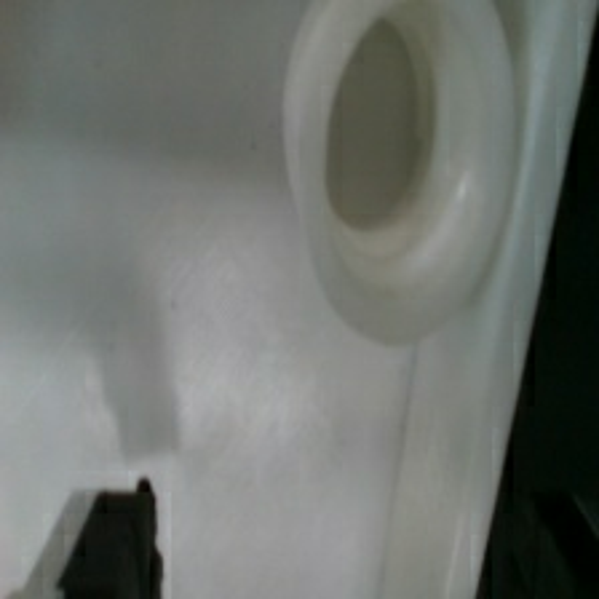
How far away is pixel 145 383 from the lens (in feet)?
0.32

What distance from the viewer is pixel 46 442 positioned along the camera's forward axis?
0.10 m

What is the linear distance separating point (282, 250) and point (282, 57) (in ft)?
0.08

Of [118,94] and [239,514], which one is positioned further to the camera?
[239,514]

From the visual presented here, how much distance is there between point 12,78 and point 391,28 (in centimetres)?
7.5

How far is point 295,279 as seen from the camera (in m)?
0.10

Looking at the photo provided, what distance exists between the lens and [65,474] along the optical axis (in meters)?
0.10

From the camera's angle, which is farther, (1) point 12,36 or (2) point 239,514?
(2) point 239,514

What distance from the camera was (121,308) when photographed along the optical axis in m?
0.09

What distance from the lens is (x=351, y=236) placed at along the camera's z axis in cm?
9.5

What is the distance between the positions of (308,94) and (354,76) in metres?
0.01

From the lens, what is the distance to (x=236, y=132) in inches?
3.50

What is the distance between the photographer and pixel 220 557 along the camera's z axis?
110 mm

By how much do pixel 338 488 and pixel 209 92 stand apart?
0.06m

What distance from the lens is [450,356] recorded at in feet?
0.35

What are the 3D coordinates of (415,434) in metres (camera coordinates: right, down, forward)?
(0.029, 0.021, 0.110)

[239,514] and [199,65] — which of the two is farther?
[239,514]

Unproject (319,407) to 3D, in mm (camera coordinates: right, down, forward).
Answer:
(4, 16, 105)

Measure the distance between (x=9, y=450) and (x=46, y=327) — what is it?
20 mm

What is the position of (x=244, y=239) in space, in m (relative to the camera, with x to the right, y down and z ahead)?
(-0.013, -0.007, 0.094)
